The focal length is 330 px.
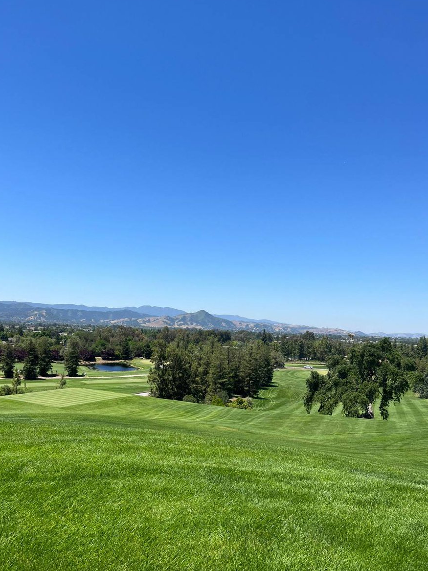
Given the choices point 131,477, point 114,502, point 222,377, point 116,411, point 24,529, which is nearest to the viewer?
point 24,529

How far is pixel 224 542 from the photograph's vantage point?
14.6 ft

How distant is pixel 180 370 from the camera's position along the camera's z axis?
68.2 metres

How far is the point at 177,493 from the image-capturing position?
225 inches

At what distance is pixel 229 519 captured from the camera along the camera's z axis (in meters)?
5.07

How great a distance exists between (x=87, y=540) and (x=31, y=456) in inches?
132

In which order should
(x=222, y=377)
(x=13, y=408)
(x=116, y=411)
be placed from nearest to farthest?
(x=13, y=408) → (x=116, y=411) → (x=222, y=377)

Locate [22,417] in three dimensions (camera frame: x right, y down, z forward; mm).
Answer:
(-9129, 6360, 15658)

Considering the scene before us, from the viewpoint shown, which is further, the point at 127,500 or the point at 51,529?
the point at 127,500

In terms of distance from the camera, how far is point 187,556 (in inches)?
160

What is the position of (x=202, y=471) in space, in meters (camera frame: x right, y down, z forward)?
(-0.25, 4.06, 7.07)

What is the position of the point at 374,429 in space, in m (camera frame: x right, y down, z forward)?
(11.96, 10.84, 24.22)

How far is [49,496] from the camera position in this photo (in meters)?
5.21

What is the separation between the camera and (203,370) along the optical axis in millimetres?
77312

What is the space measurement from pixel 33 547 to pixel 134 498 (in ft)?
5.39

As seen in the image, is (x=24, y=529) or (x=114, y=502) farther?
(x=114, y=502)

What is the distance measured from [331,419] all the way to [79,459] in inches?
1150

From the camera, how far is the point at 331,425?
2804cm

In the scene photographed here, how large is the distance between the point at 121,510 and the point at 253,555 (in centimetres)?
205

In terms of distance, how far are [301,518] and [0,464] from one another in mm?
5616

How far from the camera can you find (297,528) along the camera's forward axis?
16.6ft

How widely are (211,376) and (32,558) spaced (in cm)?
7312
